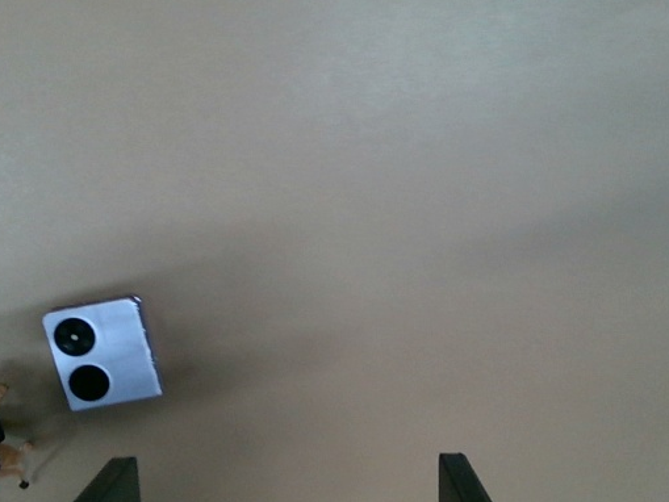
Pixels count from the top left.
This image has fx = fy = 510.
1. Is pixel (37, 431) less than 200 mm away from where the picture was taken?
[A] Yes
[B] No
B
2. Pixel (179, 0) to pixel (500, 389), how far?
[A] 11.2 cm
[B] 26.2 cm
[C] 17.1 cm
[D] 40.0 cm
D
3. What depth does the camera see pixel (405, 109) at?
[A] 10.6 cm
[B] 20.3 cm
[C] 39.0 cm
C
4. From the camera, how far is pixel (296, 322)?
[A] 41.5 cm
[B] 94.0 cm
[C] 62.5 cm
A
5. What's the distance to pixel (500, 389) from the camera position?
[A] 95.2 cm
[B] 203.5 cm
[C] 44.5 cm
C
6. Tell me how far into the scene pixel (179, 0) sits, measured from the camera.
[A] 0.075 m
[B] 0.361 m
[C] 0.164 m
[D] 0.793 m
B
